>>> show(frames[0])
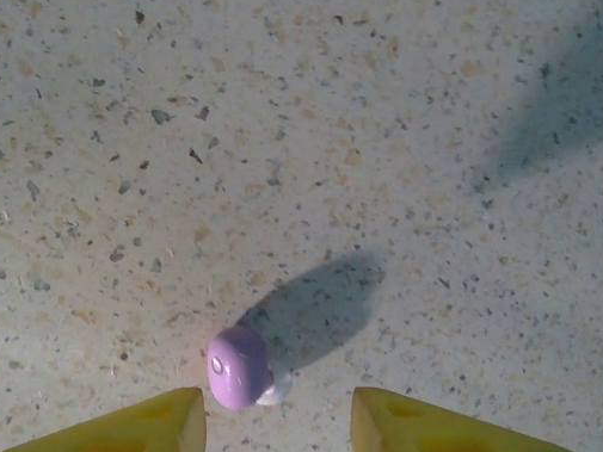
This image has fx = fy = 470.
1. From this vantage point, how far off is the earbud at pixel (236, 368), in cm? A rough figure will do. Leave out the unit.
11
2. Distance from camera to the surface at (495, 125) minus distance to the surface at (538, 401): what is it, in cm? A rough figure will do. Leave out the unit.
-4
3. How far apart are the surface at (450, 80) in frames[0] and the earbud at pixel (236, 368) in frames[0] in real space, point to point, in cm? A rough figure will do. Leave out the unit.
9
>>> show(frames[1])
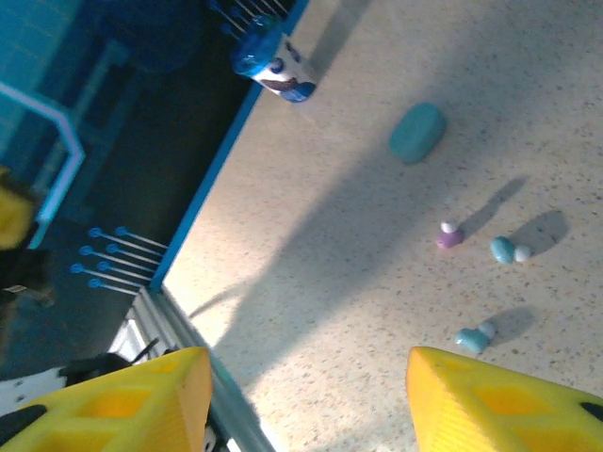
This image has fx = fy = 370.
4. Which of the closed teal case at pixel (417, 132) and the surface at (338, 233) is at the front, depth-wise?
closed teal case at pixel (417, 132)
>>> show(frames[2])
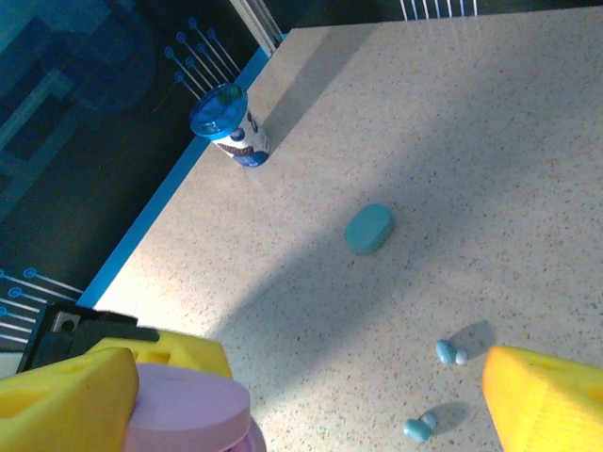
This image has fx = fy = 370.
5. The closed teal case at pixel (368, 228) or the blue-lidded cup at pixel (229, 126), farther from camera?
blue-lidded cup
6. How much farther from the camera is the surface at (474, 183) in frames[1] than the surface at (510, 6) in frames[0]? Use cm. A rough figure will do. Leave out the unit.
19
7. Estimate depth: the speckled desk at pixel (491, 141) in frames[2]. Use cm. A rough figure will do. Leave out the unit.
42
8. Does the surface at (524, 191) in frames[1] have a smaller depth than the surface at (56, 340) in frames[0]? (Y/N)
N
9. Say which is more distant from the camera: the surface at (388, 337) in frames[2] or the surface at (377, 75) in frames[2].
surface at (377, 75) in frames[2]
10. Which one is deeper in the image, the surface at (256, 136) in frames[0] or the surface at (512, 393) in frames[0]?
surface at (512, 393) in frames[0]
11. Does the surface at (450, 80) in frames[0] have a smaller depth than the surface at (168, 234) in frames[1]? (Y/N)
Y
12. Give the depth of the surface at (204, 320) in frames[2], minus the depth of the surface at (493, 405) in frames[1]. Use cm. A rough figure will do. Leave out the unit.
42
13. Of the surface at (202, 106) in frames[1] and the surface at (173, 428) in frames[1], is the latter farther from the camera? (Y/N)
N
